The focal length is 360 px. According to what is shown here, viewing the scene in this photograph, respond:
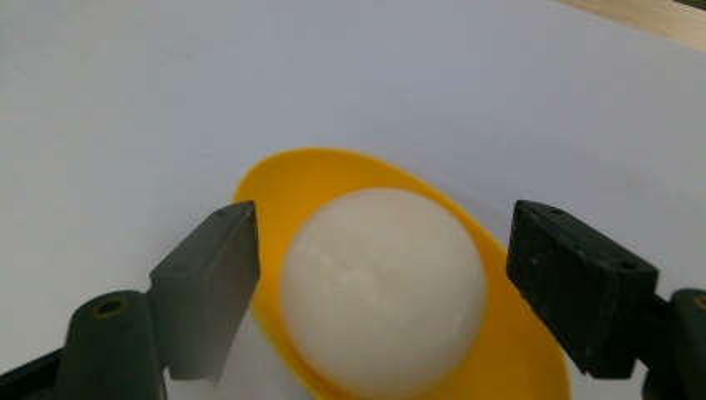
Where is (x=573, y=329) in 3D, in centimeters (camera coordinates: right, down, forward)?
(4.5, 2.6, 7.3)

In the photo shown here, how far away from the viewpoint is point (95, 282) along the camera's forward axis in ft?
0.605

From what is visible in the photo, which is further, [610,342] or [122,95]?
[122,95]

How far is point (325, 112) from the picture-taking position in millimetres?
227

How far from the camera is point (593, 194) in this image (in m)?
0.185

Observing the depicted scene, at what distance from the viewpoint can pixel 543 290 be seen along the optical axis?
0.081 m

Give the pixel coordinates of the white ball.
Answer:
[383,289]

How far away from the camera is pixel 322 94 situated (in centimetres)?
23.6

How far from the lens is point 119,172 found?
219mm

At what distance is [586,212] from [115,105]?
0.297 m

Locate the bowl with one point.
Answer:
(515,332)

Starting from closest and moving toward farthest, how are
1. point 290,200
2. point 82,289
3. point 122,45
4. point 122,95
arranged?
point 290,200 → point 82,289 → point 122,95 → point 122,45

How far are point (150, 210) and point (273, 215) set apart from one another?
9.7 centimetres

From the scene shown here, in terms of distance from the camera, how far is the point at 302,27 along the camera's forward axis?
10.71 inches

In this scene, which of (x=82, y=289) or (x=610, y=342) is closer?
(x=610, y=342)

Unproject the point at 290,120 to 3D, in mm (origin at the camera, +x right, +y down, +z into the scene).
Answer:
(-39, -49, 227)

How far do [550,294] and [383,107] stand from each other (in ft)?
0.550

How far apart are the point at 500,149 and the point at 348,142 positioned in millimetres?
86

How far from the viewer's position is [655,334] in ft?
0.204
